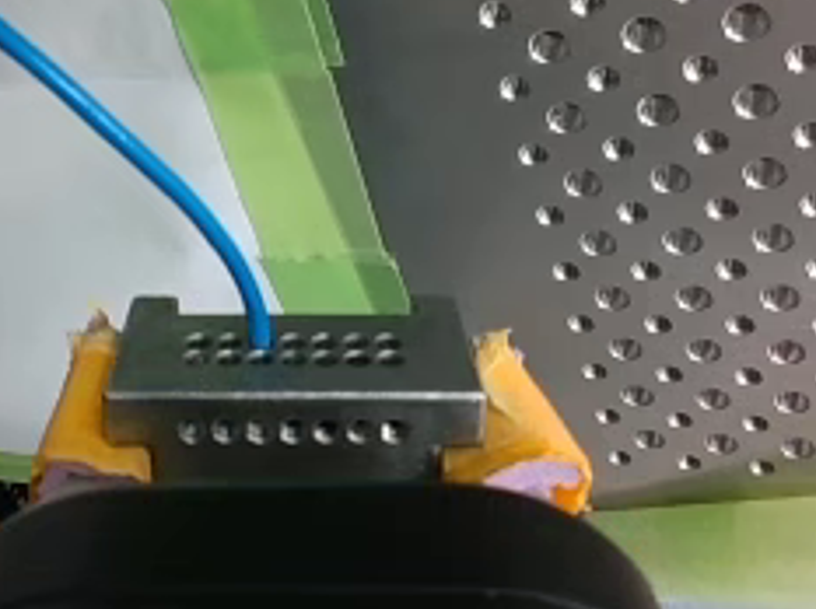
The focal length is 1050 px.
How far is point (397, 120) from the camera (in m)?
0.265
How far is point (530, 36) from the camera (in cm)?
23.5
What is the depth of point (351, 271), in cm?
30.9
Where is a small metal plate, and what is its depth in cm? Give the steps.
Position in the image: (337, 407)
Edge pixels: (110, 390), (481, 390)
Span in pixels = 481 − 110 = 371 px
Real span ≈ 3.9 cm
Depth = focal length × real span / span in pixels = 1050 × 3.9 / 371 = 11.0 cm
